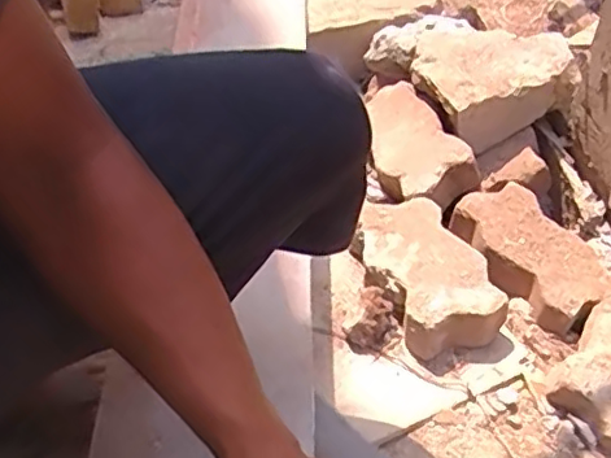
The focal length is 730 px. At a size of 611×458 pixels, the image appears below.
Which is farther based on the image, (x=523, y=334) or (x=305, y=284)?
(x=523, y=334)

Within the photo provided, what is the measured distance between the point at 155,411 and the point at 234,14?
648 millimetres

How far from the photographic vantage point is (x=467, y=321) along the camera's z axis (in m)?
0.763

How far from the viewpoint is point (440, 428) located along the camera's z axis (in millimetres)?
707

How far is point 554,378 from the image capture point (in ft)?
2.306

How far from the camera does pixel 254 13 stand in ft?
3.561

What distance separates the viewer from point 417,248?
2.628 ft

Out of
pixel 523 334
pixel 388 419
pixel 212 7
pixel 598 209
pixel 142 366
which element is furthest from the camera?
pixel 212 7

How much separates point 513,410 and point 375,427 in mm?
144

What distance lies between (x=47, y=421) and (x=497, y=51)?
0.679 metres

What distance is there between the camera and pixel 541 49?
0.914 meters

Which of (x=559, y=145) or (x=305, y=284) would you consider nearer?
(x=305, y=284)

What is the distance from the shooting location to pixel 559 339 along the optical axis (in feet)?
2.557

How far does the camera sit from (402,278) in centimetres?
77.7

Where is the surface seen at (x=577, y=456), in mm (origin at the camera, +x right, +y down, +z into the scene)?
(269, 225, 676)

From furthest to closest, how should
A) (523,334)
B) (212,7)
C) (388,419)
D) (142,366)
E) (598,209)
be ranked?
(212,7) → (598,209) → (523,334) → (388,419) → (142,366)

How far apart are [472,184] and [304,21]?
361 mm

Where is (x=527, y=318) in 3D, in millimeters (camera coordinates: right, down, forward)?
(255, 103, 805)

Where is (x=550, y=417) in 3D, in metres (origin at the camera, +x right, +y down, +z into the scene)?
(0.249, 0.192, 0.703)

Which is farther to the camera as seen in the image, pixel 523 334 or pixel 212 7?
pixel 212 7

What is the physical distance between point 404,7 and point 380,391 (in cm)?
60.7

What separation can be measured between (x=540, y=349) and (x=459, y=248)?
0.481 feet

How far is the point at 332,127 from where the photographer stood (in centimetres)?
52.1
